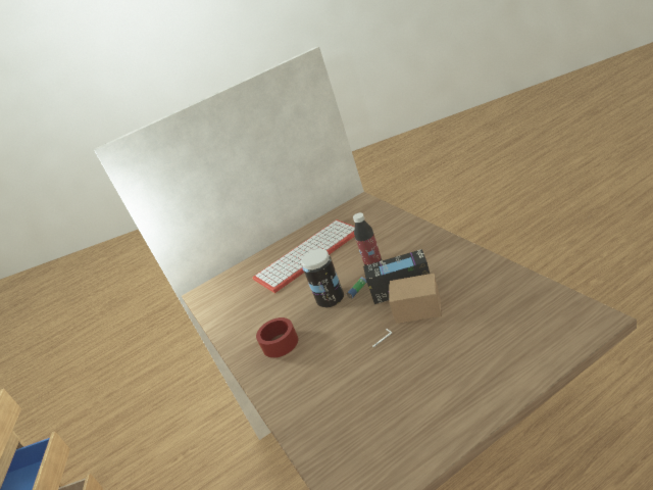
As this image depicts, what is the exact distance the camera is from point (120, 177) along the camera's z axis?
1617 millimetres

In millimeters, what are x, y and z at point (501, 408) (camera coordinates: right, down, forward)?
(342, 320, 1082)

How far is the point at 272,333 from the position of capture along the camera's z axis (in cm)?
147.5

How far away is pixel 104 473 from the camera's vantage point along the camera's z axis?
232.0 centimetres

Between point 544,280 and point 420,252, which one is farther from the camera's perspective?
point 420,252

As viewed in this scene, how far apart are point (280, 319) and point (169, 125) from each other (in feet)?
2.19

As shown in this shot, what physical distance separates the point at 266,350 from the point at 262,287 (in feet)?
1.08

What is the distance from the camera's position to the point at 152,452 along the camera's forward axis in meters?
2.33

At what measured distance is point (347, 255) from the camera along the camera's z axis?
1704mm

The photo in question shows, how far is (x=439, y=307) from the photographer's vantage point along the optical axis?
1.34 metres

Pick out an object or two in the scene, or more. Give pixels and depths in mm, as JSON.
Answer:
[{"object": "box", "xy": [414, 298], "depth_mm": 1329}, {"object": "jar", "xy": [322, 278], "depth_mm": 1459}, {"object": "bottle", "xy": [365, 240], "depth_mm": 1553}]

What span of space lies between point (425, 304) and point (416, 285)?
0.06 metres

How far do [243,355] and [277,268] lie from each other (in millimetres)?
355

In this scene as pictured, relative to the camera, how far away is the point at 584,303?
124.4 cm

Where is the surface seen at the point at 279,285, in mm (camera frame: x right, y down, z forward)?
(-142, 121, 1658)

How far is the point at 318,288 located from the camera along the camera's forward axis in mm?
1477

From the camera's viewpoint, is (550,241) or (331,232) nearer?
(331,232)

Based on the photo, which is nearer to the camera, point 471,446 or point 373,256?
point 471,446
